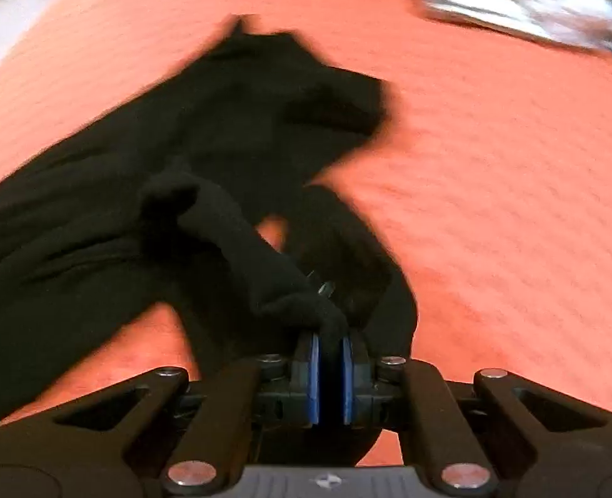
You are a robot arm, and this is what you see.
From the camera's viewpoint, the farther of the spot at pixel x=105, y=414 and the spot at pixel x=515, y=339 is the spot at pixel x=515, y=339.
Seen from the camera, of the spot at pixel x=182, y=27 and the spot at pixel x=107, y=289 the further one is the spot at pixel x=182, y=27.
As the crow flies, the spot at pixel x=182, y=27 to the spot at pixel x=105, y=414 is 46.4 centimetres.
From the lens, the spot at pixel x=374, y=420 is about 9.2 centimetres away.
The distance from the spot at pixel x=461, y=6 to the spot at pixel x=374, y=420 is 47.1 centimetres.
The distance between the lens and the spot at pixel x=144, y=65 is 41.5 centimetres.
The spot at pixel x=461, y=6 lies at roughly 42.8 centimetres from the camera.
